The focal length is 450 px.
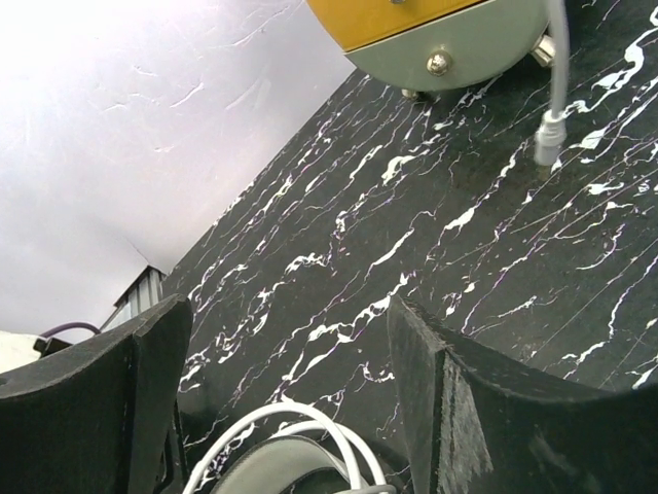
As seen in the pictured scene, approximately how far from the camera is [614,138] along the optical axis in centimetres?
32.9

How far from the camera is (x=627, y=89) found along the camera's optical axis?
13.65 inches

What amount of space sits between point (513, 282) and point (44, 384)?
301 millimetres

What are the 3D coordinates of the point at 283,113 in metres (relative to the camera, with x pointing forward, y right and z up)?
(0.718, -0.075, 0.215)

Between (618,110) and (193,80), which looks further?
(193,80)

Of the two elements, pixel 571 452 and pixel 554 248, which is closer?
pixel 571 452

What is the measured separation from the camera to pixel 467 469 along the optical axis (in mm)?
79

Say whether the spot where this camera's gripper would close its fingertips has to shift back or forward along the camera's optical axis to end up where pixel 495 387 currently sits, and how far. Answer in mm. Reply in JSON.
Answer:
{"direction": "back", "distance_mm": 77}

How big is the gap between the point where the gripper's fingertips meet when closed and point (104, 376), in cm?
7.2

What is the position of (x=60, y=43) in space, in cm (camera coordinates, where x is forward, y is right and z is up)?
(57.1, -35.6, 26.8)

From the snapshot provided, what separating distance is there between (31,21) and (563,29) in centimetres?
61.1

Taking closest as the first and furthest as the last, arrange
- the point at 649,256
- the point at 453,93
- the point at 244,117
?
the point at 649,256 < the point at 453,93 < the point at 244,117

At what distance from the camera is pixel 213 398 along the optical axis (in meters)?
0.455

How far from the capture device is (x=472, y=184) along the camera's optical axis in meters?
0.393

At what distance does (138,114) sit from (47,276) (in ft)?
0.998

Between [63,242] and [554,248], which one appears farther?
[63,242]

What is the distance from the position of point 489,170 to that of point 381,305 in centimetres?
14.8

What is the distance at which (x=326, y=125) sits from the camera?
640 millimetres

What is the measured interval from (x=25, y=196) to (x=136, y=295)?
0.748 feet

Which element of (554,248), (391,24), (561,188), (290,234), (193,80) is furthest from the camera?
(193,80)

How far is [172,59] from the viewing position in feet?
2.068

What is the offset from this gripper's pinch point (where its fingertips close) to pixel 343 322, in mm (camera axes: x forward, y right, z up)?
(250, 27, -48)

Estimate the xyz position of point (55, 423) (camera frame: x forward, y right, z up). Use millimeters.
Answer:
(67, -43, -28)

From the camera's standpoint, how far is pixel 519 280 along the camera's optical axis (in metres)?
0.313

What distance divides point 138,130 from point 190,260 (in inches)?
8.29

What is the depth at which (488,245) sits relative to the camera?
0.346 m

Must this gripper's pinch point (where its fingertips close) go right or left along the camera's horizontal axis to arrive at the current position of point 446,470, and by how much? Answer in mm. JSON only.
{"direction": "right", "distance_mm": 38}
